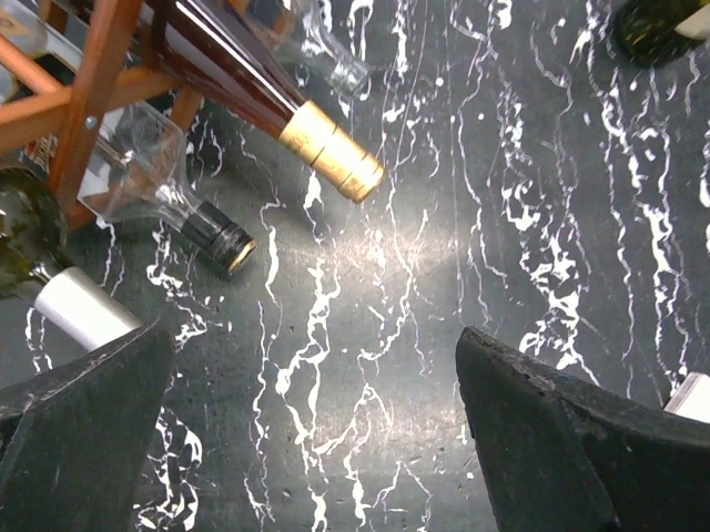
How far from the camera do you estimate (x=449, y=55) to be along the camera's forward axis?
1.466 feet

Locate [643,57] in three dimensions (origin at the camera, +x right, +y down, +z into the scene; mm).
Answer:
(269, -195, 467)

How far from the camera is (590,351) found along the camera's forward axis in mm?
443

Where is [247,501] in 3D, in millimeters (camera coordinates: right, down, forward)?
(-88, 193, 383)

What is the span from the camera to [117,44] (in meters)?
0.219

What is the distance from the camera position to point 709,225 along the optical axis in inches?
18.63

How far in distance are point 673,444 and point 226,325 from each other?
0.364 m

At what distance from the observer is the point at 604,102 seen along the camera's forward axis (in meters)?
0.467

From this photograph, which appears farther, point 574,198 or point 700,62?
point 700,62

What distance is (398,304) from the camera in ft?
1.372

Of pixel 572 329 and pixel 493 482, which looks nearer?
pixel 493 482

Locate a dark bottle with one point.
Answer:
(650, 21)

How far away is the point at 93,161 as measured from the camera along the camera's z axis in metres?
0.288

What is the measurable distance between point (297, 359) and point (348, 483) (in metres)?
0.112

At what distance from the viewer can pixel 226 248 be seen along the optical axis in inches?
12.32

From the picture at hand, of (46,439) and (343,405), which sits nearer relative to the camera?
(46,439)

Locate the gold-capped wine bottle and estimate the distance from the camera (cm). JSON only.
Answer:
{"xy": [234, 72], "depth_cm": 26.4}

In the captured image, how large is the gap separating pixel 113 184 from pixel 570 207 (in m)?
0.384

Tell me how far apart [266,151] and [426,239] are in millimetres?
159
